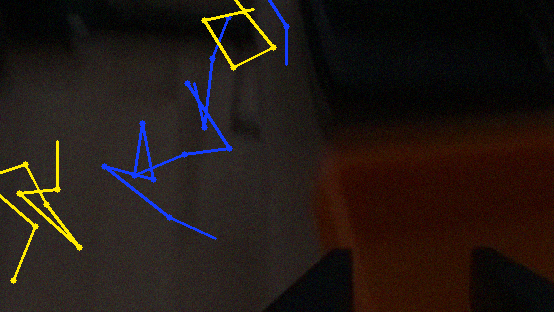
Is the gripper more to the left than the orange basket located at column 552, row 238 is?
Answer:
yep
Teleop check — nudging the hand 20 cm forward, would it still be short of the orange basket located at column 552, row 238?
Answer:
nope
